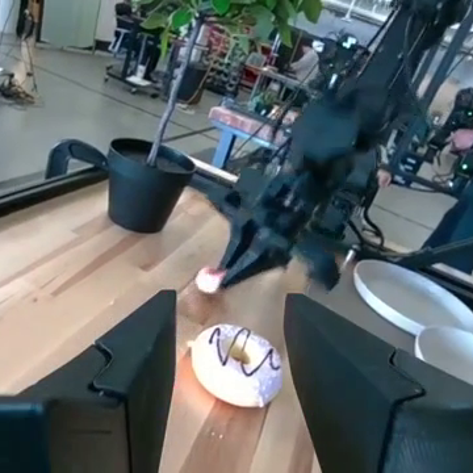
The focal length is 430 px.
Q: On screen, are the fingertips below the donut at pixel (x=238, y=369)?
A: No.
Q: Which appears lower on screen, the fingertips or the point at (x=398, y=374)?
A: In the frame, the point at (x=398, y=374) appears lower than the fingertips.
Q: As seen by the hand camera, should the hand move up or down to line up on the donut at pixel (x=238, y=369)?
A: In the picture, down.
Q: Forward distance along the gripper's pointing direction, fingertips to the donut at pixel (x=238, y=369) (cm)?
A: 21.1 centimeters or so.
